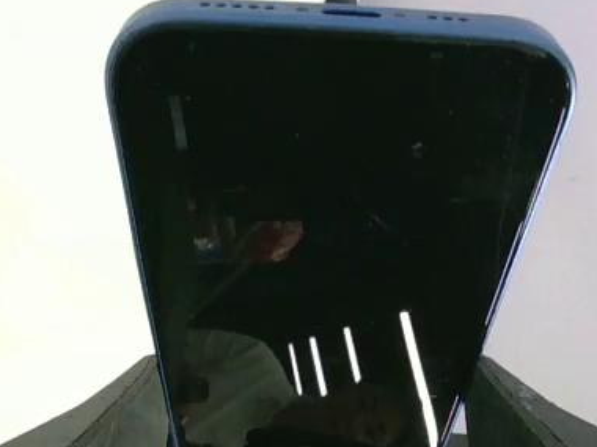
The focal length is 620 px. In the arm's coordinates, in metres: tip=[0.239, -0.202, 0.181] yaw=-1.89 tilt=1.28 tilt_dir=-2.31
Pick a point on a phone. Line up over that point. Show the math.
Phone: pixel (371, 146)
Where the gripper would land: (320, 364)
Error right in the picture: about 0.027 m
Error up in the picture: about 0.058 m
Picture right, in the arm's axes = (cos(yaw), sin(yaw)) = (cos(-1.89), sin(-1.89)) = (-0.314, -0.949)
Picture up, in the arm's axes = (-sin(yaw), cos(yaw)) = (0.949, -0.314)
Move = error right * picture right + error up * picture up = 0.027 * (-0.314, -0.949) + 0.058 * (0.949, -0.314) = (0.047, -0.044) m
Target = tip + move = (0.239, -0.202) + (0.047, -0.044) = (0.286, -0.246) m
Length of the move = sqrt(0.047^2 + (-0.044)^2) = 0.064 m
Lined up to begin with (within 0.02 m)? 0.064 >= 0.02, so no
